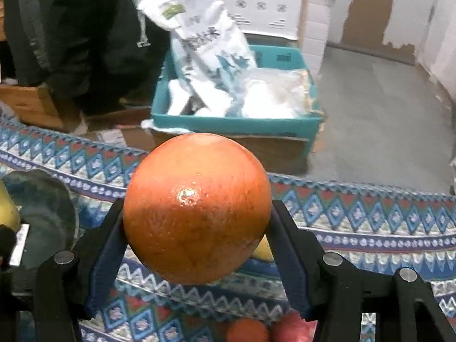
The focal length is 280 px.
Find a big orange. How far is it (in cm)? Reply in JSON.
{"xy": [199, 198], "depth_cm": 8.5}
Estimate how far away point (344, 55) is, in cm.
138.6
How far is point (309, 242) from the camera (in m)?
0.081
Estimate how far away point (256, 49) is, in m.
0.687
